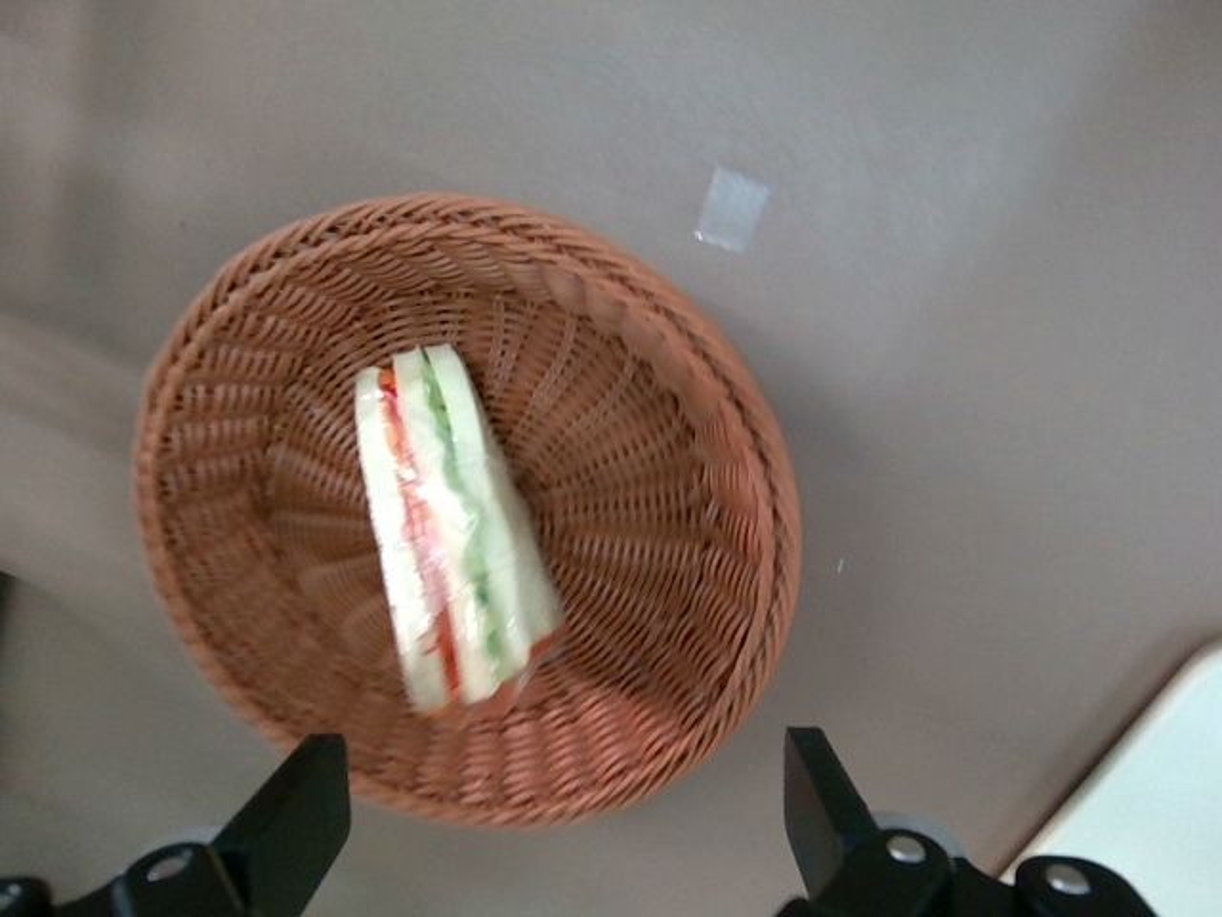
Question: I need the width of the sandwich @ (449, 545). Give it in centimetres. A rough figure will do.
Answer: 6 centimetres

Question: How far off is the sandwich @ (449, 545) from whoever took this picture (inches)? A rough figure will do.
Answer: 11 inches

